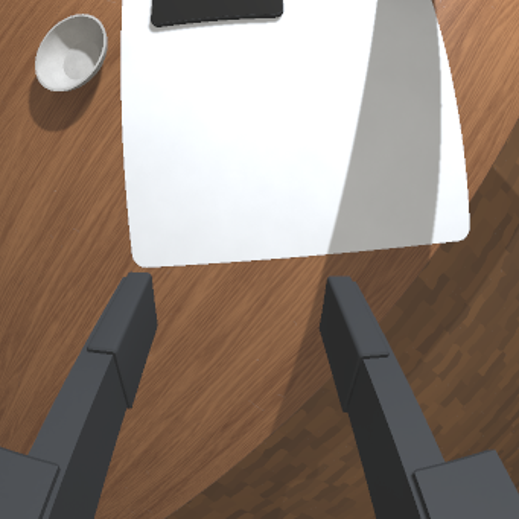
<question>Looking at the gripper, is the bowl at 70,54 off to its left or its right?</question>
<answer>Should be left.</answer>
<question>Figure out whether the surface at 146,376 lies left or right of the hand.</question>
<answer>Left, I think.</answer>
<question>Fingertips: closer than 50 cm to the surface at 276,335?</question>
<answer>yes</answer>
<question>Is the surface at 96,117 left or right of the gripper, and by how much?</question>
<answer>Estimate: 17 cm left.</answer>
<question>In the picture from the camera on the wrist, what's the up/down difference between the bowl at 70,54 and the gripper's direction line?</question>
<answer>I'd say 13 cm up.</answer>
